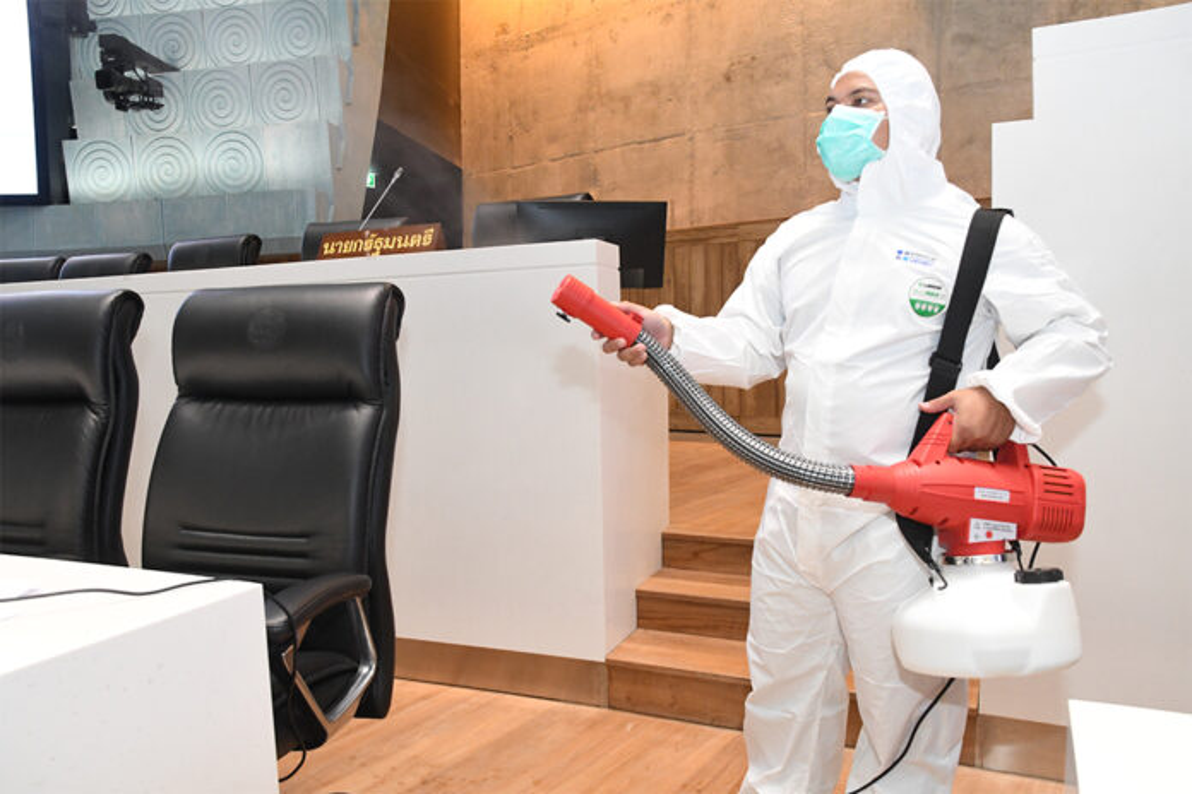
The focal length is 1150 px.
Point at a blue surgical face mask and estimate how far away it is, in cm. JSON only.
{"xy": [848, 141], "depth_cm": 213.6}
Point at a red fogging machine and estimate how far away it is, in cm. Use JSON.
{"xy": [932, 497], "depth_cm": 178.9}
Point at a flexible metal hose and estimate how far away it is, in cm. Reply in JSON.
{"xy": [739, 433], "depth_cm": 185.3}
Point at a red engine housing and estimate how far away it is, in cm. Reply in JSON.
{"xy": [978, 495], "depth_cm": 179.4}
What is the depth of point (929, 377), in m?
2.105
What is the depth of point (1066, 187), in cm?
267.0
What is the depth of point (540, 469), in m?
3.327
